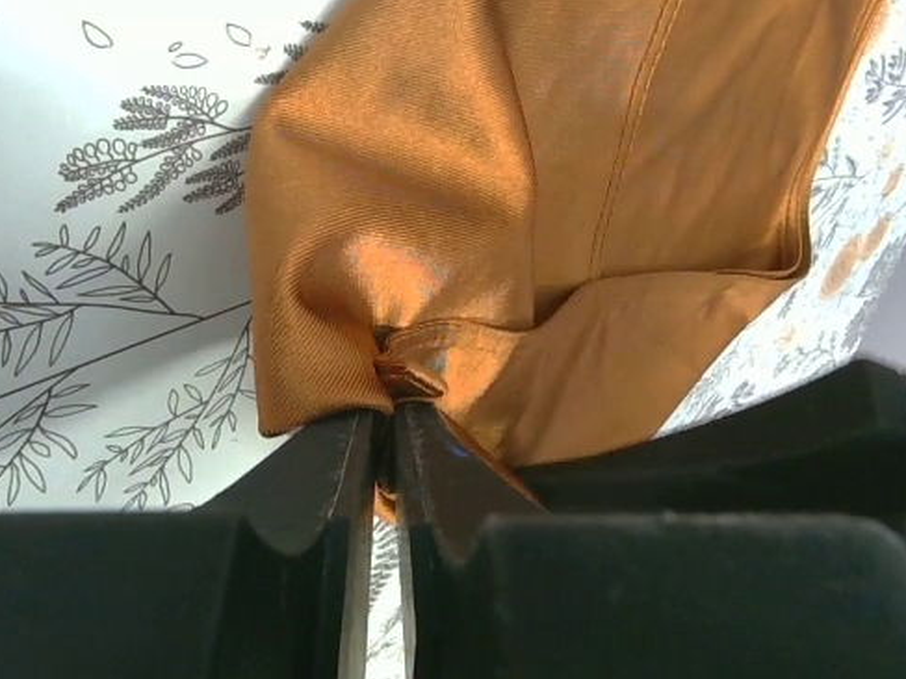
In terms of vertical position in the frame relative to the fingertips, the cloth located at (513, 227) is further up.
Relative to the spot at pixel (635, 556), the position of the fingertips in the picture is higher.
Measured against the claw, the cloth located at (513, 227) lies right.
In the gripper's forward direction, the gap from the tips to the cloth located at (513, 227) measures 4 centimeters.
